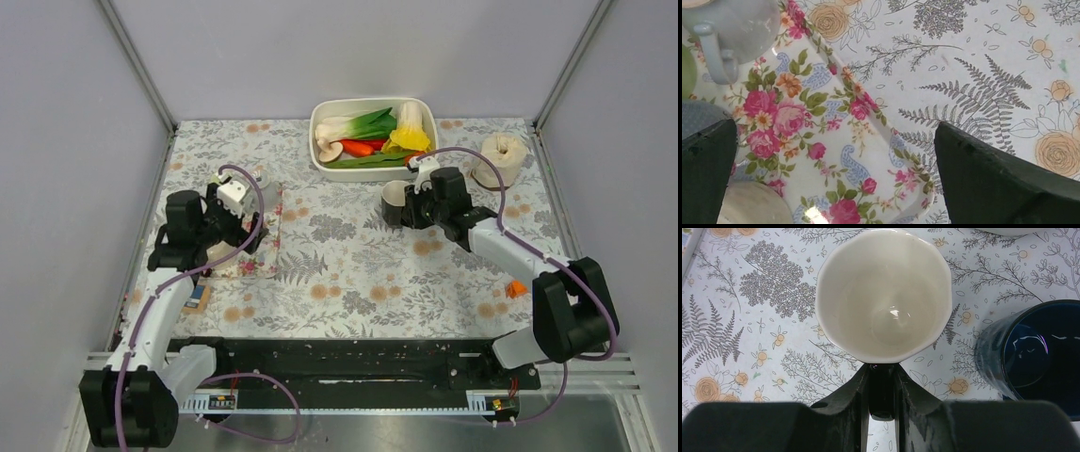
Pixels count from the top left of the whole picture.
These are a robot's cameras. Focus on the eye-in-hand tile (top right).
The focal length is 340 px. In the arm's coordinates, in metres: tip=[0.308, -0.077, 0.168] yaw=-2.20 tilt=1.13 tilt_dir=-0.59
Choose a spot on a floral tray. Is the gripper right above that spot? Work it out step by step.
Floral tray: at (817, 121)
Spot straight below the gripper: (849, 152)
Gap right in the image ≈ -0.029 m
Gap up in the image ≈ 0.027 m
Image right, in the arm's axes = (cos(yaw), sin(yaw)) = (cos(-2.20), sin(-2.20)) = (-0.589, -0.808)
Image up, in the arm's axes = (-sin(yaw), cos(yaw)) = (0.808, -0.589)
Move = gap right × image right + gap up × image up = -0.029 × (-0.589, -0.808) + 0.027 × (0.808, -0.589) = (0.039, 0.008) m
Target = tip + move = (0.308, -0.077) + (0.039, 0.008) = (0.347, -0.069) m
Distance to move = √(0.039² + 0.008²) = 0.040 m
Lined up (within 0.02 m)? 0.040 ≥ 0.02, so no
